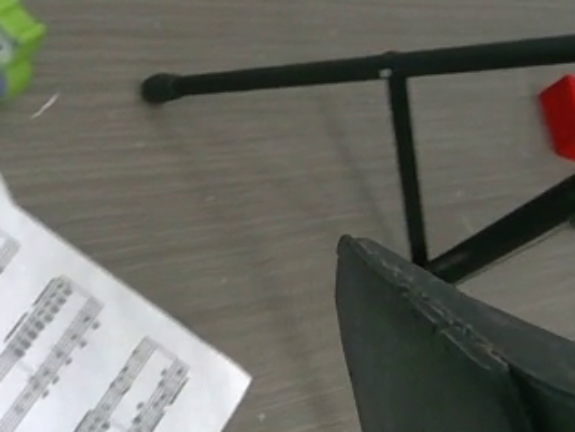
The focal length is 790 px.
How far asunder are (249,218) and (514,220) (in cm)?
14.8

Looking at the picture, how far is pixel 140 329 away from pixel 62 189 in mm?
96

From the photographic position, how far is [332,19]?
617 mm

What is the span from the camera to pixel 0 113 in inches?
16.74

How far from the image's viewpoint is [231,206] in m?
0.48

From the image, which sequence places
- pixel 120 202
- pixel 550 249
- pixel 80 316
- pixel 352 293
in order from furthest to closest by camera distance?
pixel 550 249, pixel 120 202, pixel 80 316, pixel 352 293

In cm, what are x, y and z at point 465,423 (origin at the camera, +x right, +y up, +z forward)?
(2.0, -2.3, 9.6)

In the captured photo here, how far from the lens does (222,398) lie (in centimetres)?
39.6

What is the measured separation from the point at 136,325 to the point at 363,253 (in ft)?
0.89

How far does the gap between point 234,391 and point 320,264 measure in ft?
0.41

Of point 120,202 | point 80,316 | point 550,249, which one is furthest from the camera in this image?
point 550,249

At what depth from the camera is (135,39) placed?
50.3cm

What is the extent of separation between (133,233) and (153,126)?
7.8 cm

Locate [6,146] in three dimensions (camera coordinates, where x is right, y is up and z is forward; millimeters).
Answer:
(-157, 39, 418)

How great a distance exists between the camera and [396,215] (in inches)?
21.79

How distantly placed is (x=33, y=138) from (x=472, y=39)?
0.42 meters

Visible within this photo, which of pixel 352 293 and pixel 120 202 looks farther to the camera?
pixel 120 202

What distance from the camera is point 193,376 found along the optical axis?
391 millimetres

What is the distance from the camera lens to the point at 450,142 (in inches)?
24.45

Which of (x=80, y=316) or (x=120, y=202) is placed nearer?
(x=80, y=316)

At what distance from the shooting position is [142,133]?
472 mm

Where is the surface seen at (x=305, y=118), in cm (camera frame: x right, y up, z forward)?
(1.1, 6.8, 55.1)
